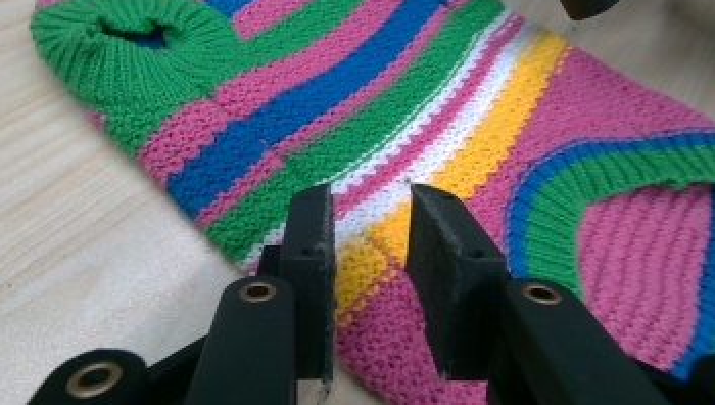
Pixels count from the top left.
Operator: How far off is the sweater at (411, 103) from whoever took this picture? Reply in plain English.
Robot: It's 161 millimeters away.
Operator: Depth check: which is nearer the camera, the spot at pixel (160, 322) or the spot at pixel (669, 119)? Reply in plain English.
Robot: The spot at pixel (160, 322), by the look of it.
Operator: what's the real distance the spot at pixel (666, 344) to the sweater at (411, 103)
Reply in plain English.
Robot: I'd say 110 millimeters.
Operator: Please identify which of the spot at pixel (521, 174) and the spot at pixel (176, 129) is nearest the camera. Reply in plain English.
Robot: Looks like the spot at pixel (176, 129).
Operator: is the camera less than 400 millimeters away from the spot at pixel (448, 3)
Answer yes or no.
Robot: yes
